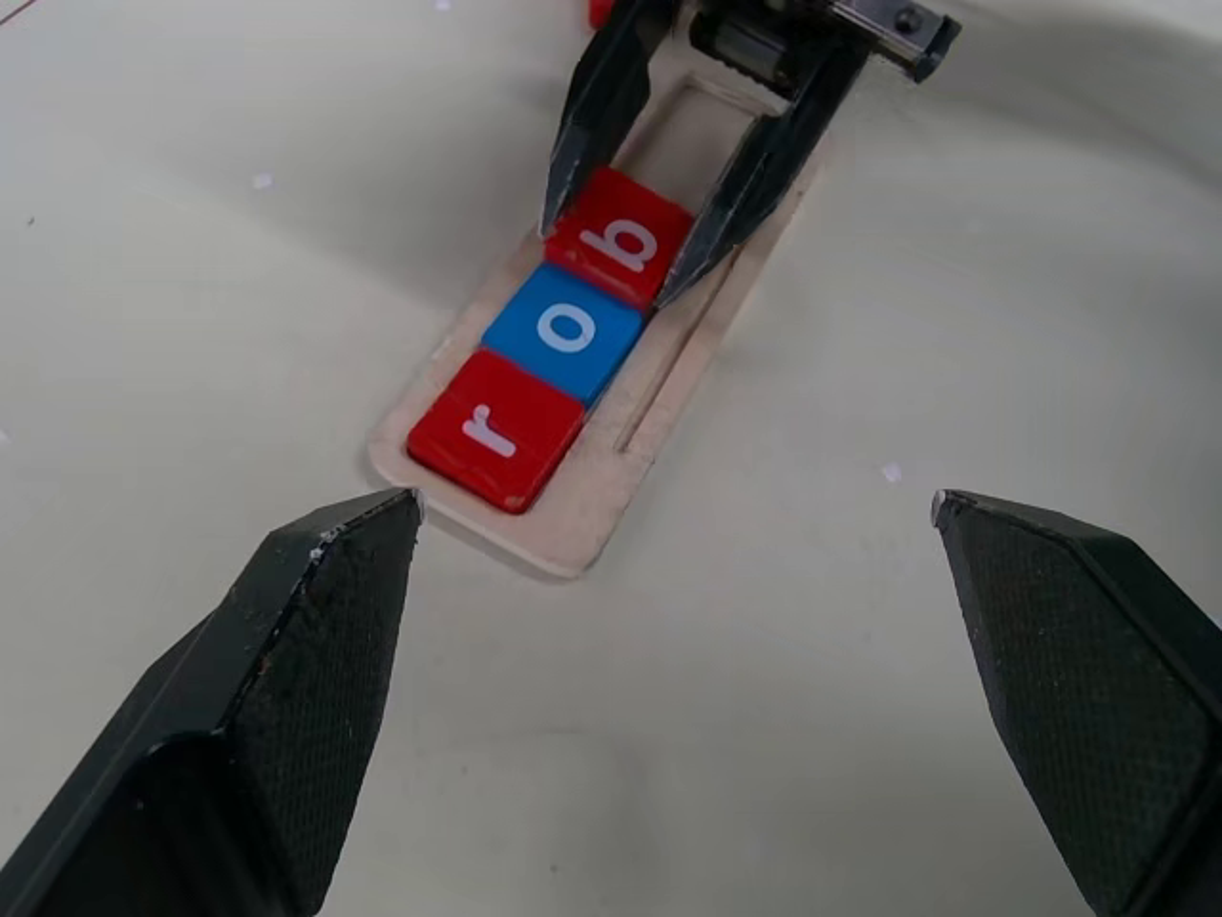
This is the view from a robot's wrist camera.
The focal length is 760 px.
### From this vantage point, how far off is the block located at column 562, row 329? Round it.
~7 inches

